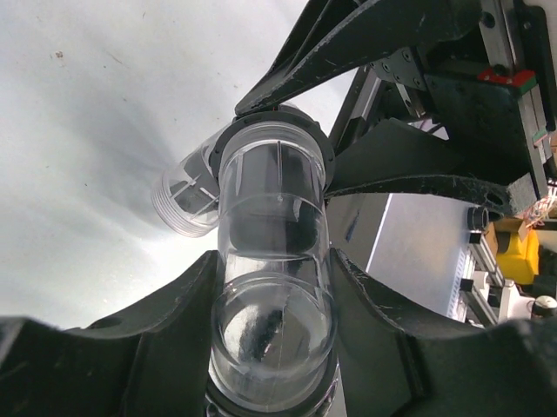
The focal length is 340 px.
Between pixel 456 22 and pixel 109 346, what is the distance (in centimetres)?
12.7

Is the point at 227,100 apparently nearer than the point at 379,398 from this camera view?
No

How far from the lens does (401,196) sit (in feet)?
1.834

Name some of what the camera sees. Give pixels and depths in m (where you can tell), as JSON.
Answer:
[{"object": "threaded side branch", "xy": [183, 201], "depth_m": 0.203}, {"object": "clear tube", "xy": [274, 227]}]

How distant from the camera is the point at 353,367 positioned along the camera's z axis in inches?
3.71

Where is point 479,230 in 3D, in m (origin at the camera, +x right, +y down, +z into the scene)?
(0.464, 0.044, 0.810)

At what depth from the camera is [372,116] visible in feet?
1.588

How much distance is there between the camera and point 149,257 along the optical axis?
256 millimetres

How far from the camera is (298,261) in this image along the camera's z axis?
12.7 cm

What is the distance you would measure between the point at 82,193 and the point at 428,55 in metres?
0.221

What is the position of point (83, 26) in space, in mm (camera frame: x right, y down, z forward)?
(-138, -128, 230)

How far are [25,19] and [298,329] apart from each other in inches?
9.71

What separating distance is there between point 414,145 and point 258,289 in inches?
4.61

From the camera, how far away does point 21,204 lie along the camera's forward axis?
0.661ft

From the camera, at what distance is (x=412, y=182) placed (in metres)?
0.171

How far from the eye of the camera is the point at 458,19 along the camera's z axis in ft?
0.352

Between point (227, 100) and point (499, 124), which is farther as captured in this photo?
point (227, 100)

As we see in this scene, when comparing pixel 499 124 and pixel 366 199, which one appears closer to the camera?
pixel 499 124
